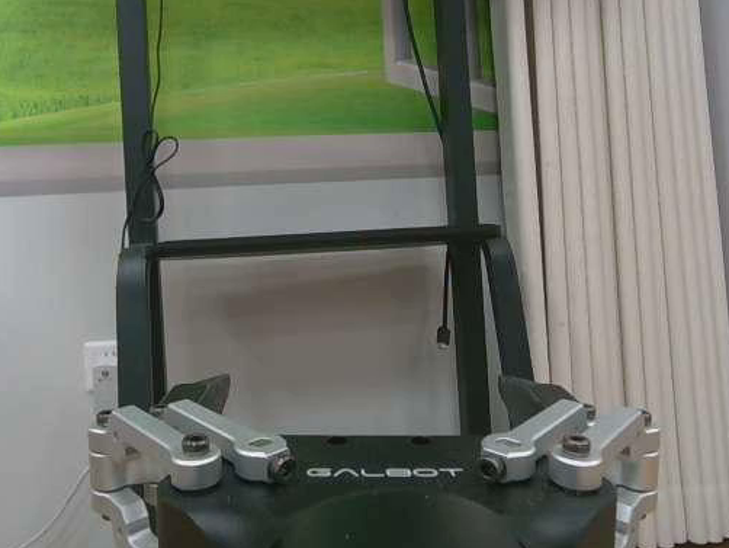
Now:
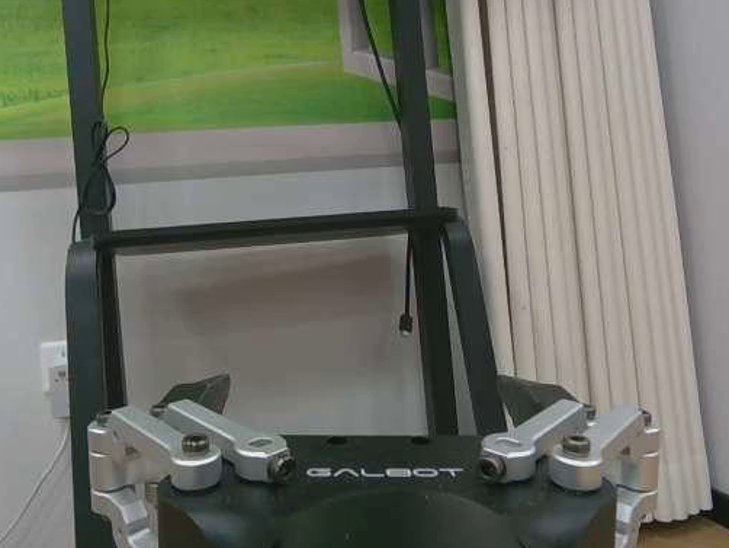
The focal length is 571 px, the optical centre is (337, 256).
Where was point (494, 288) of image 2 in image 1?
[532, 303]
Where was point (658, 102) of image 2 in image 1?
[706, 119]
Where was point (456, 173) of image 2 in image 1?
[496, 185]
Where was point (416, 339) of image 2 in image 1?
[452, 351]
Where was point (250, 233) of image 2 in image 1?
[297, 246]
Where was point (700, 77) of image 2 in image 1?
out of view
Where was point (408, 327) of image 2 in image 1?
[446, 340]
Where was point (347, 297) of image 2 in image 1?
[384, 306]
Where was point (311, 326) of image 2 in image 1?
[348, 334]
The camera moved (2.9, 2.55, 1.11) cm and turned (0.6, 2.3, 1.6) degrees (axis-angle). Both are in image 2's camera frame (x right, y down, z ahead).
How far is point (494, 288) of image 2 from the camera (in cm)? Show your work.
Match in image 1: (532, 303)
Lens distortion: small
Without the rotation = (532, 303) rotated by (-0.6, -2.3, -1.6) degrees = (508, 303)
Shift in y = 303 - 288 = 15 px
Pixels from centre = 303 - 256 = 47 px
Depth = (focal length × move down - pixels from centre × move ahead) / shift = (571 × 2.55 - 47 × 1.11) / 15 = (1456.05 - 52.17) / 15 = 1403.88 / 15 = 93.6 cm
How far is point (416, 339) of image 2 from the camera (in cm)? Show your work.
Match in image 1: (452, 351)
Lens distortion: small
Without the rotation = (452, 351) rotated by (-0.6, -2.3, -1.6) degrees = (431, 354)
Shift in x = 431 - 416 = 15 px
Pixels from centre = 431 - 337 = 94 px
Depth = (focal length × move right - pixels from centre × move ahead) / shift = (571 × 2.9 - 94 × 1.11) / 15 = (1655.9 - 104.34) / 15 = 1551.56 / 15 = 103.4 cm
